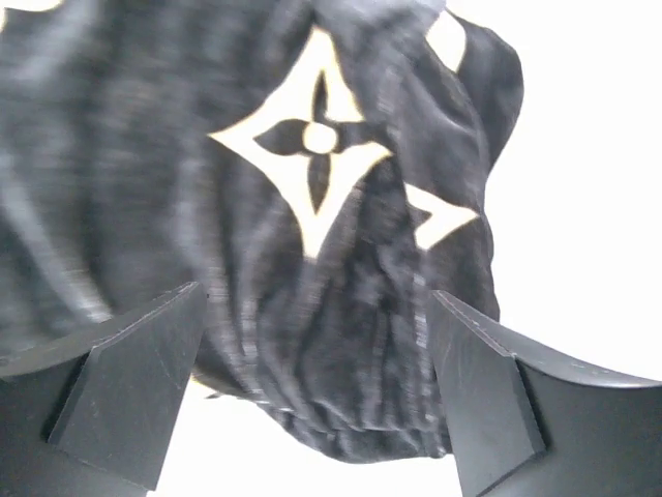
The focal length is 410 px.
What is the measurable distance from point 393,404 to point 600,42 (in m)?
0.526

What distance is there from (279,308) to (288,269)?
2.7 centimetres

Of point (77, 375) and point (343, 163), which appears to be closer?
point (77, 375)

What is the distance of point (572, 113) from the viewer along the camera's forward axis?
1.615ft

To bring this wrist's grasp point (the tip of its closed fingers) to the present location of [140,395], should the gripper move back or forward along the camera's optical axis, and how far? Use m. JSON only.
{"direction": "back", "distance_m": 0.047}

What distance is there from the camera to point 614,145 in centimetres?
50.9

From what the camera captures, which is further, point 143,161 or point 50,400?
point 143,161

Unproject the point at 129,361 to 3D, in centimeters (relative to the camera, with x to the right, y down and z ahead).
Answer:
(-4.8, 2.7, 9.7)

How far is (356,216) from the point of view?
291 mm

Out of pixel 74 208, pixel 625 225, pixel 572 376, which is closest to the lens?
pixel 572 376

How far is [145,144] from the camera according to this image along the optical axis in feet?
0.869

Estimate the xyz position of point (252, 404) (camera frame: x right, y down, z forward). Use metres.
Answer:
(-0.071, 0.141, 0.370)

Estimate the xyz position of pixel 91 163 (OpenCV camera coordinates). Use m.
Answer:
(-0.150, -0.055, 0.255)

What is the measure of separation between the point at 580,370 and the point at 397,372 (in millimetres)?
230

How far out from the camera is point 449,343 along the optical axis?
12.0 centimetres

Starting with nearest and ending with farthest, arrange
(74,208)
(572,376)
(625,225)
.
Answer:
(572,376)
(74,208)
(625,225)

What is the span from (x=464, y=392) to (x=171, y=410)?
0.085 meters

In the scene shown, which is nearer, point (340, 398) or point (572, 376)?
point (572, 376)

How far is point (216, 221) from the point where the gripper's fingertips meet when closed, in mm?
147

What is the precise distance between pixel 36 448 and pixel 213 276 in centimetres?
20.4

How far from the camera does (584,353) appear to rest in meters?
0.472

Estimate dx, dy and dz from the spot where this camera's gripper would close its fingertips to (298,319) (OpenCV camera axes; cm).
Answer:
(-1.6, 3.1, 12.9)

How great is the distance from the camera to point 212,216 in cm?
27.3

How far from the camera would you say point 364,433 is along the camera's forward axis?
32.5 cm

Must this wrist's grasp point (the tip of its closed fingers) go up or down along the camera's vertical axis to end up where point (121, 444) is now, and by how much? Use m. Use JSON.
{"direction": "down", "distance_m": 0.029}

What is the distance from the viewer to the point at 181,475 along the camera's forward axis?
1.149ft

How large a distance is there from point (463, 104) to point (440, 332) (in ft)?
0.800
